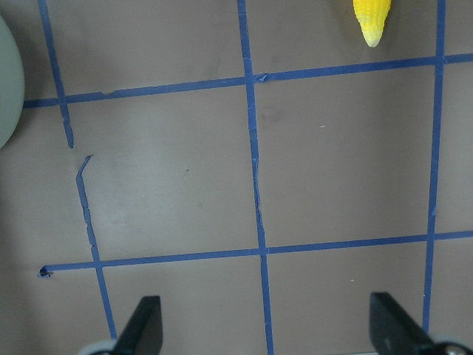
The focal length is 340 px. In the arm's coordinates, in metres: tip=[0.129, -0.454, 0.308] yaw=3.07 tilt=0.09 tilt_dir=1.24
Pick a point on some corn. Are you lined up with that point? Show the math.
Corn: pixel (373, 25)
Going straight down, the gripper lands at: (253, 175)
Error right in the image ≈ 0.139 m
Error up in the image ≈ 0.180 m
Image right, in the arm's axes = (cos(yaw), sin(yaw)) = (cos(3.07), sin(3.07)) = (-0.997, 0.072)
Image up, in the arm's axes = (-sin(yaw), cos(yaw)) = (-0.072, -0.997)
Move = error right × image right + error up × image up = 0.139 × (-0.997, 0.072) + 0.180 × (-0.072, -0.997) = (-0.152, -0.169) m
New position = tip + move = (0.129, -0.454) + (-0.152, -0.169) = (-0.023, -0.623) m
Length of the move = √((-0.152)² + (-0.169)²) = 0.227 m
Lined up (within 0.02 m)? 0.227 ≥ 0.02, so no
